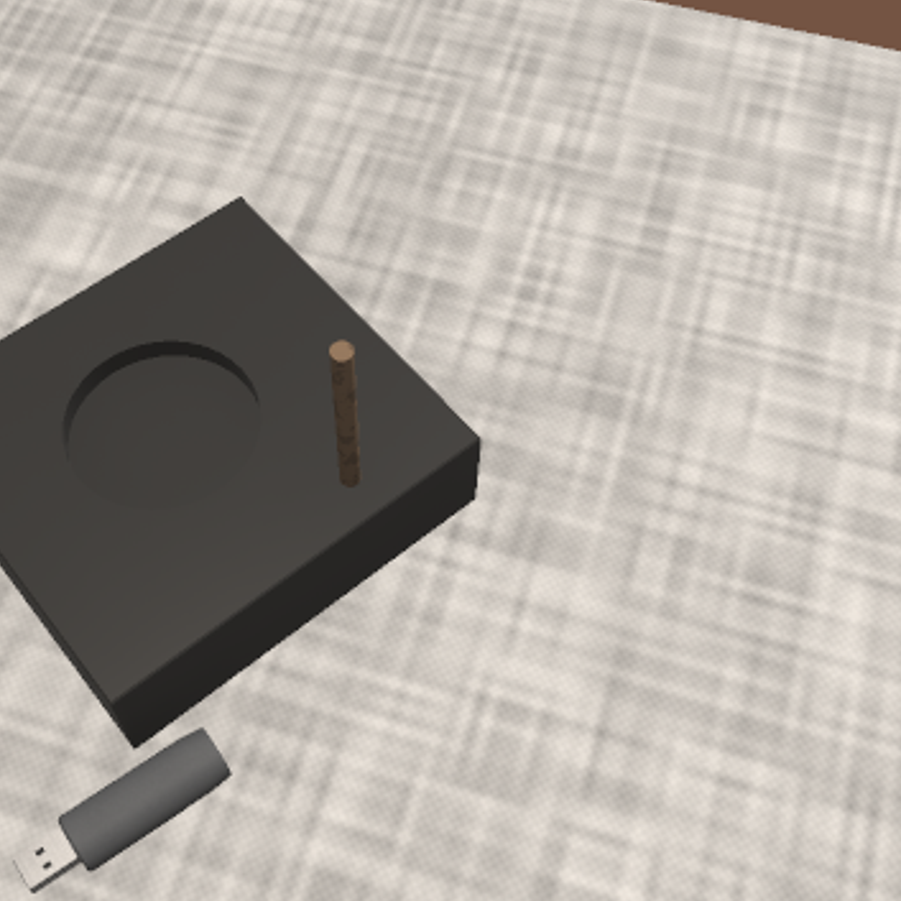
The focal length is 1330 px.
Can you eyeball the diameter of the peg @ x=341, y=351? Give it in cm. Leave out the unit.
0.5
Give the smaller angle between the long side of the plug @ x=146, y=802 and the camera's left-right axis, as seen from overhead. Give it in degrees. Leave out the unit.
37
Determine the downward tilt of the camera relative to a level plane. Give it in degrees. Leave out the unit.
59
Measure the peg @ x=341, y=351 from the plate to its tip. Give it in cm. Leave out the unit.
5.2
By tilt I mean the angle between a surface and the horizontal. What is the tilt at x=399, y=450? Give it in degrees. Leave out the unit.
0
